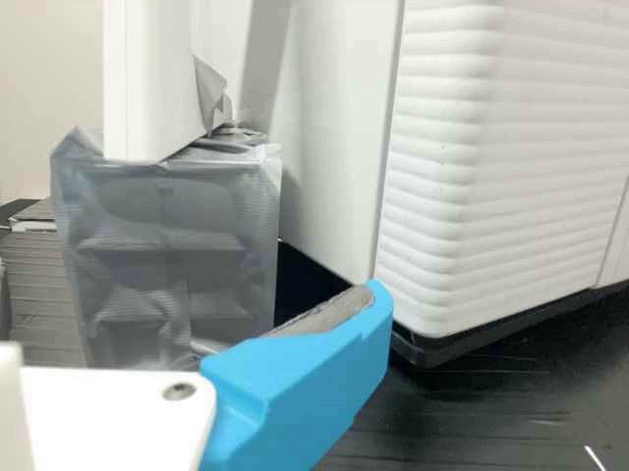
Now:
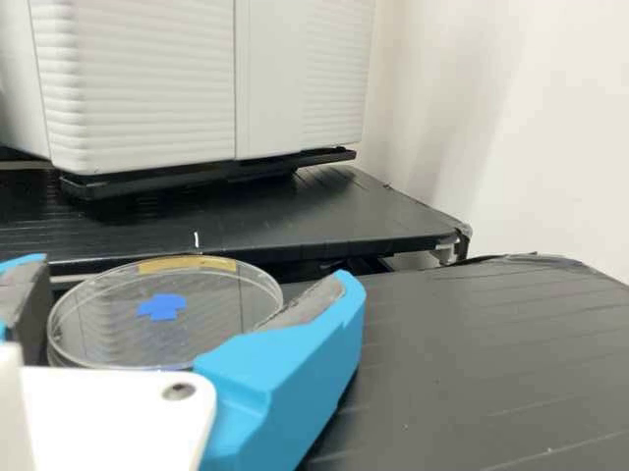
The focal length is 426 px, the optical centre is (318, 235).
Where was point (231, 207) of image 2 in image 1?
[586, 368]
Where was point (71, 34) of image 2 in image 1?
[471, 147]
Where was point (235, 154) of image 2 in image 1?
[597, 281]
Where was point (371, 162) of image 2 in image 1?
out of view
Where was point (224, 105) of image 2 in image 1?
[606, 219]
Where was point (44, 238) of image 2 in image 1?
[365, 422]
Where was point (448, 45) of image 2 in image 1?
out of view
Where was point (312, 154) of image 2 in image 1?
out of view
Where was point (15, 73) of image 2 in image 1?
[329, 170]
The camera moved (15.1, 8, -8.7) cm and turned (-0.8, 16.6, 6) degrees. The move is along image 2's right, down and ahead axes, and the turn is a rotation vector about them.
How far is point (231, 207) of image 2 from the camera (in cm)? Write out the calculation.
Same point in image 1: (586, 368)
Lens distortion: small
Corrected for the turn = (586, 368) rotated by (0.8, -16.6, -6) degrees = (446, 326)
Disparity in x = 446 − 231 = 215 px
Pixels from centre = 446 − 318 = 128 px
Depth = (focal length × move right − pixels from centre × move ahead) ÷ disparity = (426 × 15.1 − 128 × (-8.7)) ÷ 215 = (6432.6 − (-1113.6)) ÷ 215 = 7546.2 ÷ 215 = 35.1 cm
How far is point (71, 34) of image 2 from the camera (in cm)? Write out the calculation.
Same point in image 1: (471, 147)
Lens distortion: small
Corrected for the turn = (471, 147) rotated by (0.8, -16.6, -6) degrees = (332, 137)
Disparity in x = 332 − 71 = 261 px
Pixels from centre = 332 − 318 = 14 px
Depth = (focal length × move right − pixels from centre × move ahead) ÷ disparity = (426 × 15.1 − 14 × (-8.7)) ÷ 261 = (6432.6 − (-121.8)) ÷ 261 = 6554.4 ÷ 261 = 25.1 cm
